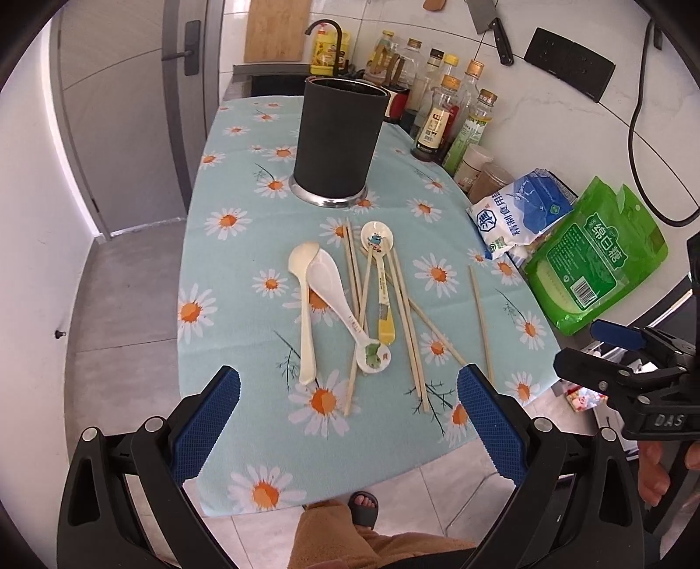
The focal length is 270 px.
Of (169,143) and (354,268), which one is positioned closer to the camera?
(354,268)

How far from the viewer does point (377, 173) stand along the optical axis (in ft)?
1.443

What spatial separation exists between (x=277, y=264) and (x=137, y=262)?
4.810ft

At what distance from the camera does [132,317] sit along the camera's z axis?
3.358 ft

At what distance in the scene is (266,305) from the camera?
261 mm

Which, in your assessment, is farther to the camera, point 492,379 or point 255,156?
point 255,156

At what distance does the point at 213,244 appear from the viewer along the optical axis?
0.288 m

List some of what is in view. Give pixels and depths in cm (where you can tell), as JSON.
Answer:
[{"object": "yellow-handled spoon", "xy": [379, 280], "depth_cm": 29.4}, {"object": "green bag", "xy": [595, 254]}, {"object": "tall black utensil holder", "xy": [339, 140], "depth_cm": 28.6}, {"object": "white spoon", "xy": [337, 302], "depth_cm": 26.7}, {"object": "daisy tablecloth", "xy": [228, 272], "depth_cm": 27.2}, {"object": "white-blue bag", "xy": [521, 210], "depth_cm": 35.7}]

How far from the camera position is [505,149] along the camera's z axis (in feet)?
1.341

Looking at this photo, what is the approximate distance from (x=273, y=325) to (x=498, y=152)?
51.1 centimetres

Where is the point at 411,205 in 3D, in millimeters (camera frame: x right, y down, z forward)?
(95, -139, 406)

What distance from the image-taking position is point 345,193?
360mm

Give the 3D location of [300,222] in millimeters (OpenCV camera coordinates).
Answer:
(-66, -91, 335)

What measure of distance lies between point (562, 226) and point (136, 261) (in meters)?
1.795

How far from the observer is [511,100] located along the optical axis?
351mm

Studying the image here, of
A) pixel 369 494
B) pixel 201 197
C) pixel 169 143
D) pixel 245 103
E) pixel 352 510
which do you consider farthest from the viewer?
pixel 169 143

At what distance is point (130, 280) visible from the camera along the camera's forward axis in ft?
3.675

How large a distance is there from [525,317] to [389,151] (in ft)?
1.351
